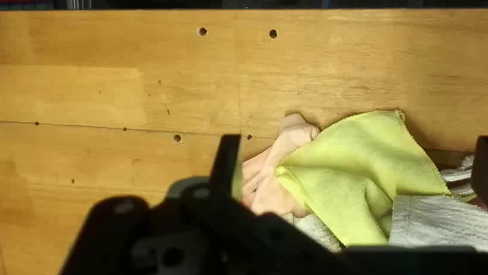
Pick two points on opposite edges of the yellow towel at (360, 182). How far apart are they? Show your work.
True span ≈ 11.8 cm
Endpoints: (316, 214), (416, 143)
Span in pixels = sqrt((416 - 316)^2 + (214 - 143)^2) = 123 px
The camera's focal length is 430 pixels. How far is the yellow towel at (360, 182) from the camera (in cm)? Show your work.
Distance from the camera = focal length * true span / span in pixels = 430 * 11.8 / 123 = 41.3 cm
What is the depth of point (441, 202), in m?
0.381
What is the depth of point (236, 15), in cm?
46.5
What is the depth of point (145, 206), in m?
0.109
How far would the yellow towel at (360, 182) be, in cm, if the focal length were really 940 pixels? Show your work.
Distance from the camera = focal length * true span / span in pixels = 940 * 11.8 / 123 = 90.2 cm
